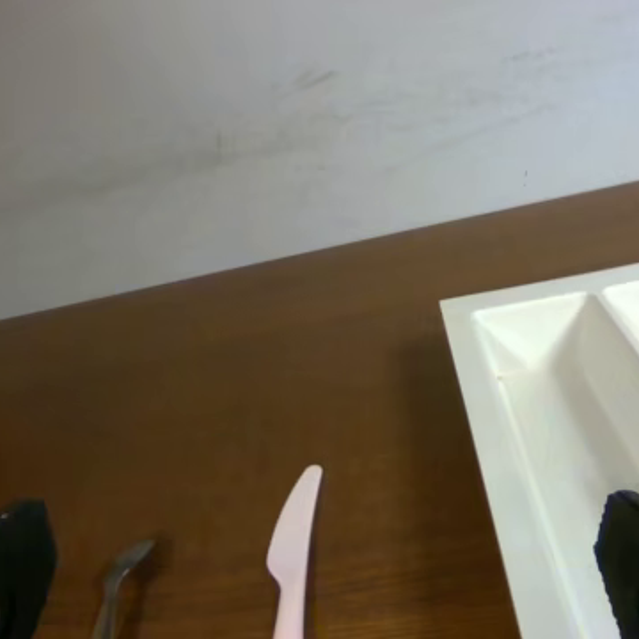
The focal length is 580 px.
Operator: Given the gripper's current pointing direction, how far ahead of the fingertips is the pale plastic knife at <286, 560>?
Robot: 137 millimetres
Operator: The pale plastic knife at <286, 560>, left or right of the fingertips, and how much?
Robot: left by 22 millimetres
Operator: In this wrist-cam shot, should you move up or down to point straight at the pale plastic knife at <286, 560>?
Robot: down
Operator: Relative to the TCP, is the thin metal utensil at <128, 558> off to the right? Answer yes or no.
Robot: no
Operator: What's the approach distance from the fingertips to the thin metal utensil at <128, 558>?
Robot: 150 millimetres
Operator: How far do you have to raise or lower the gripper, in its own frame, to point straight at the thin metal utensil at <128, 558>?
Robot: down by 178 millimetres
